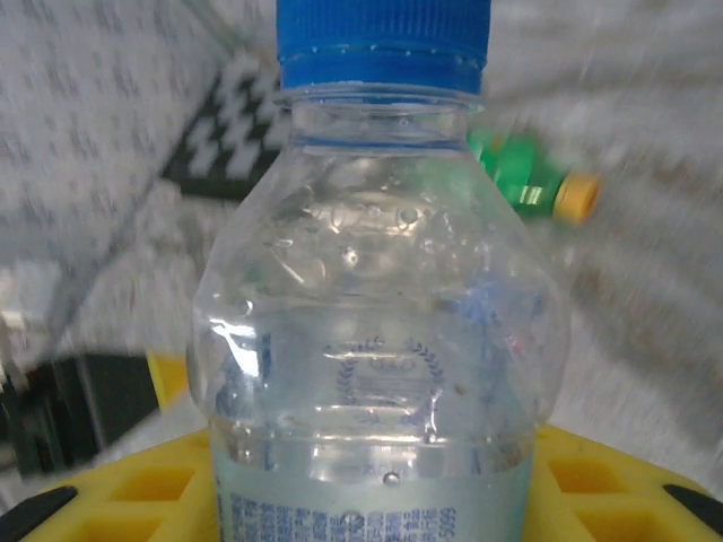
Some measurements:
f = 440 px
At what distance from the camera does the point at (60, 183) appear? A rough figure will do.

Its depth is about 25 in.

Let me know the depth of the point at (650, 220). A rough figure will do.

Estimated at 12 in.

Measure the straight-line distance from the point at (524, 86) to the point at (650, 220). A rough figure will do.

They're about 7 in apart.

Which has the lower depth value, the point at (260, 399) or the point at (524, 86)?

It looks like the point at (260, 399) is nearer.

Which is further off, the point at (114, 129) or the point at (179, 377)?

It's the point at (114, 129).

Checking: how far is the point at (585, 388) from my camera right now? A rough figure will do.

11 in, roughly.

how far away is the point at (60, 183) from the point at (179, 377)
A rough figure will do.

My estimate is 20 in.

